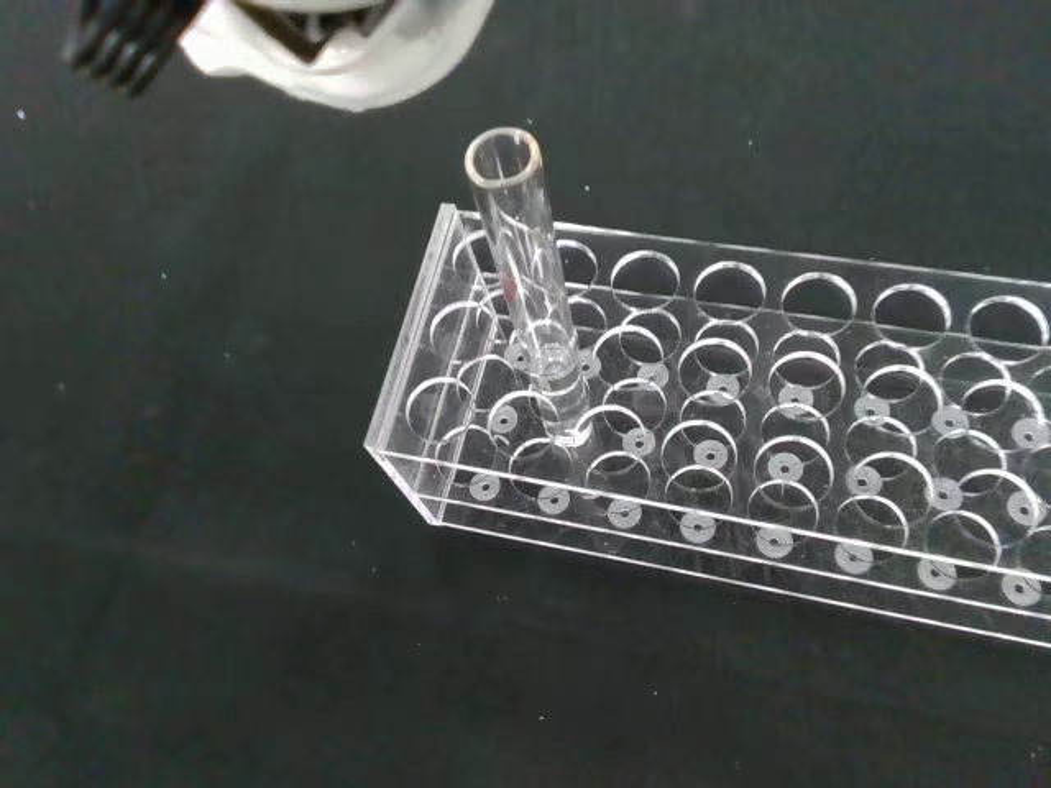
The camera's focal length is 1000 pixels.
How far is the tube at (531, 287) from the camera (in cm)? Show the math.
True size ~ 1.6 cm
Endpoints: (504, 293), (563, 281)
Size in pixels = sqrt((563 - 504)**2 + (293 - 281)**2) = 60 px
Depth = focal length * true size / size in pixels = 1000 * 1.6 / 60 = 26.7 cm
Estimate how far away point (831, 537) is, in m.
0.309
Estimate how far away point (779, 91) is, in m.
0.395
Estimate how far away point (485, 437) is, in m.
0.347
